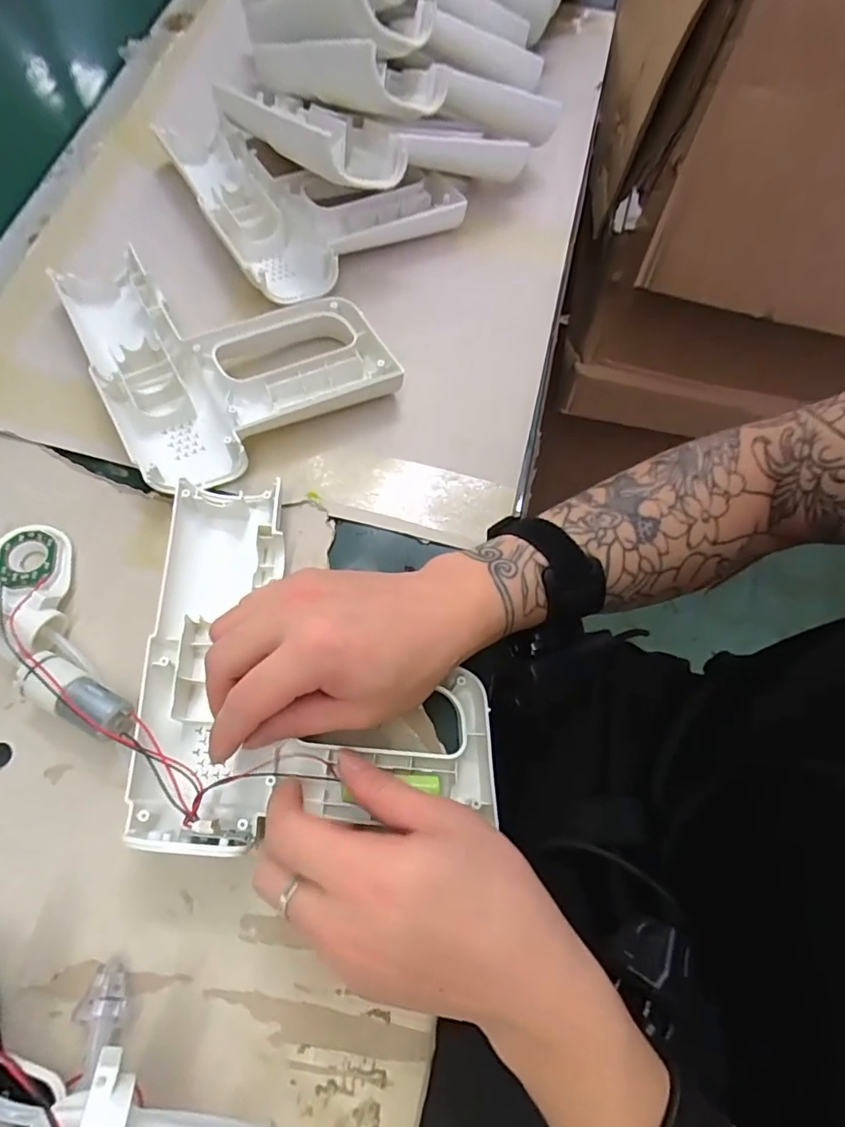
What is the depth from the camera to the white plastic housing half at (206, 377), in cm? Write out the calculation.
Edge pixels: (120, 441), (368, 322)
Real span parallel to the image plane ≈ 19.5 cm
Span in the image = sqrt((368 - 120)^2 + (441 - 322)^2) = 275 px
Focal length ≈ 530 px
Depth = focal length * real span / span in the image = 530 * 19.5 / 275 = 37.6 cm
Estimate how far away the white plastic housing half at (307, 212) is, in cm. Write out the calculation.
Edge pixels: (154, 131), (465, 216)
Real span parallel to the image plane ≈ 26.3 cm
Span in the image = sqrt((465 - 154)^2 + (216 - 131)^2) = 322 px
Depth = focal length * real span / span in the image = 530 * 26.3 / 322 = 43.3 cm
